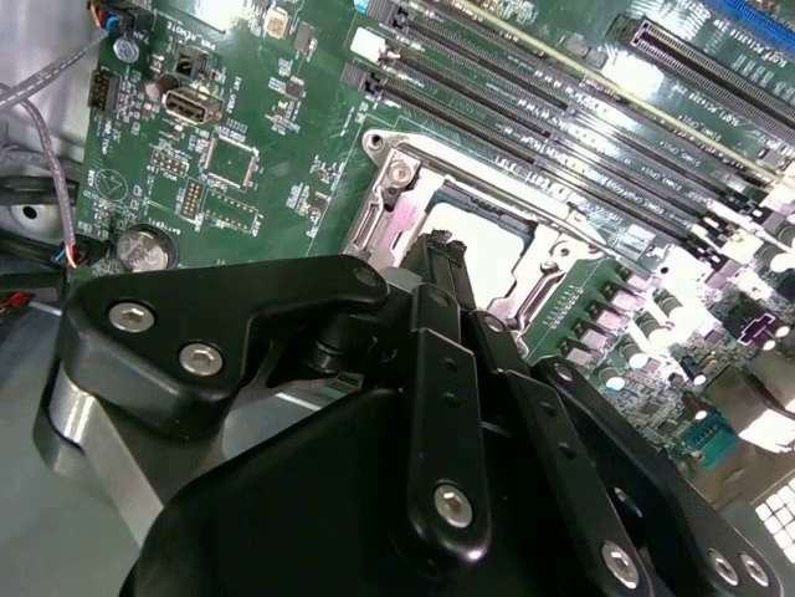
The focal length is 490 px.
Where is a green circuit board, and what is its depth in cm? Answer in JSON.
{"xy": [266, 180], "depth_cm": 18.4}
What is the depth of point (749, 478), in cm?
21.7
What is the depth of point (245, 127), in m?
0.17
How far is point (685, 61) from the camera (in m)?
0.15
